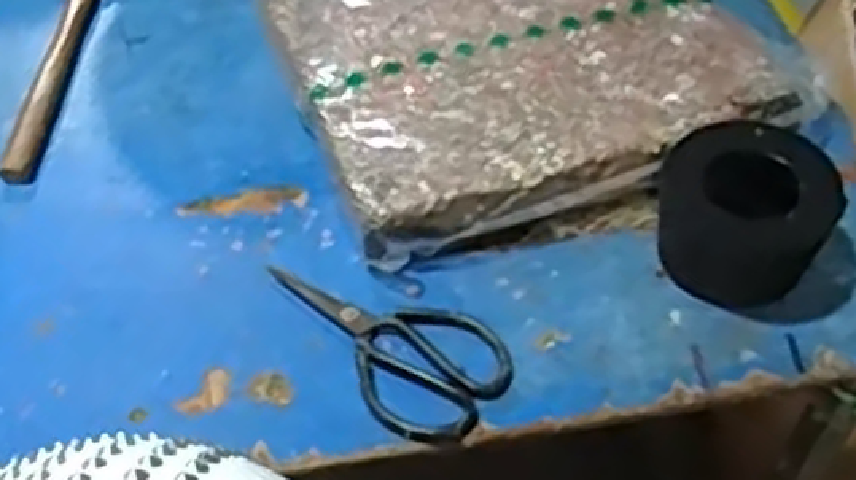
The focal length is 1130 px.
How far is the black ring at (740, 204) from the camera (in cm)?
78.3
